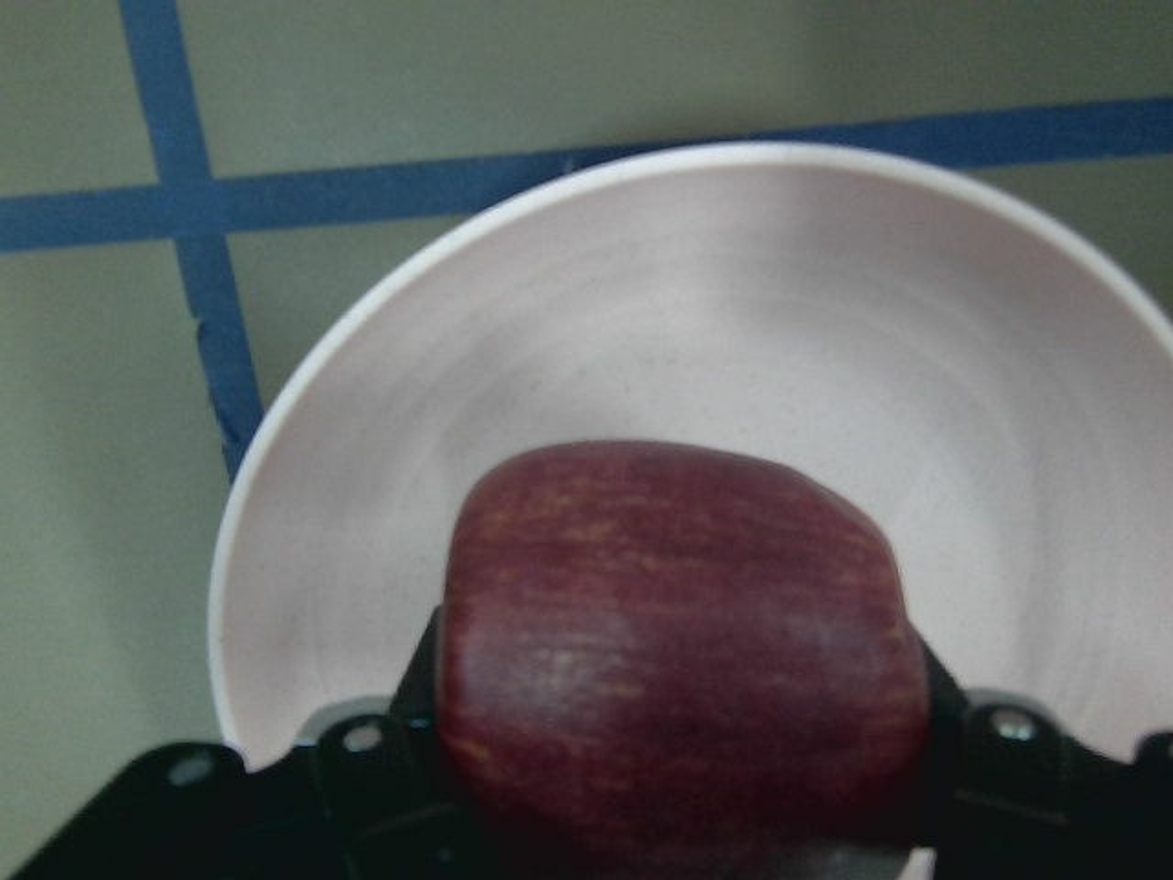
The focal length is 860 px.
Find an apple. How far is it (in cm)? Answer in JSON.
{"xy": [682, 688], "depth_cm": 10.6}
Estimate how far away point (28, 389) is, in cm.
17.1
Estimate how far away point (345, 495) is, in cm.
16.5
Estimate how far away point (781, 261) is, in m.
0.15
